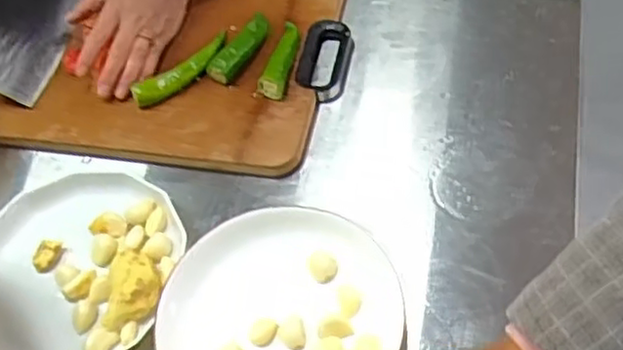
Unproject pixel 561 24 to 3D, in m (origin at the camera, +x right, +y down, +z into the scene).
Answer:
(0.272, -0.163, 0.759)

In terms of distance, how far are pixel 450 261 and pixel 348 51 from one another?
278 mm

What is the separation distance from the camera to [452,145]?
2.249 feet

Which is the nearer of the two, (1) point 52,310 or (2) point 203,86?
(1) point 52,310

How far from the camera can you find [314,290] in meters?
0.593

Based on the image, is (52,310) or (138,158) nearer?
(52,310)

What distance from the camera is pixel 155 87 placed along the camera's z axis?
2.357ft

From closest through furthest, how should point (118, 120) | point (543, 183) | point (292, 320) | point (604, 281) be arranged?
point (604, 281) < point (292, 320) < point (543, 183) < point (118, 120)

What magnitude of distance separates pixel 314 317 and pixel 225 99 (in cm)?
25.6

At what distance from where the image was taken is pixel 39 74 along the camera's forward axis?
2.521ft

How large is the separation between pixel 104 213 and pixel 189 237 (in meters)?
0.085

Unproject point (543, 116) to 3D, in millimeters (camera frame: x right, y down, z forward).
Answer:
(229, -58, 691)

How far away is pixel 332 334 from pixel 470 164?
219 mm

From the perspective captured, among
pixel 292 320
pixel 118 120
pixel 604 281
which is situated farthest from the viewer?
pixel 118 120

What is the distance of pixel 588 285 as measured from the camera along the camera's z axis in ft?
1.155

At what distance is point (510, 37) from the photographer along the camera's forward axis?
75.4cm

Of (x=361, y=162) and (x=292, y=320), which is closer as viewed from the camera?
(x=292, y=320)

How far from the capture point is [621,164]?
153.5 centimetres

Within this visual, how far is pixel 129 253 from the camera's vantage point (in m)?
0.613

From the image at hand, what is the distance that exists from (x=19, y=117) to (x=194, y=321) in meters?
0.327

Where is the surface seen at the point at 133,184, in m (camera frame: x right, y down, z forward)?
(-0.173, 0.009, 0.680)

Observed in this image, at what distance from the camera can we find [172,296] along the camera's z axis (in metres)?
0.572

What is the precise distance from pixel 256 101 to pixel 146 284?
21.8cm
